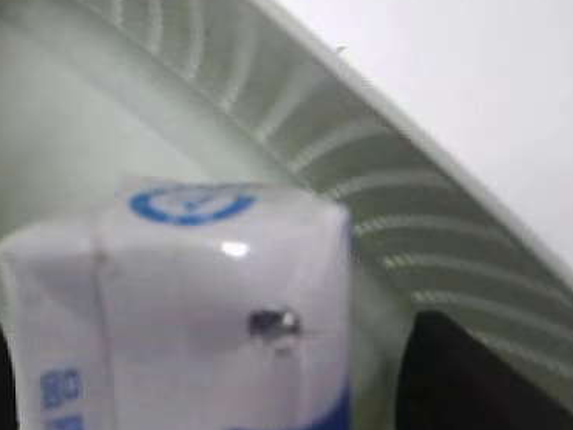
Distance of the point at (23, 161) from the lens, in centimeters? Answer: 20.6
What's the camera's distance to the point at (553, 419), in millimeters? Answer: 91
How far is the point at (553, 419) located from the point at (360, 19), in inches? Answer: 7.1
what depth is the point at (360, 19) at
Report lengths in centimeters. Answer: 24.9
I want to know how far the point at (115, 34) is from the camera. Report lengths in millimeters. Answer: 208
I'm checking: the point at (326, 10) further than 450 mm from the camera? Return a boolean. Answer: false
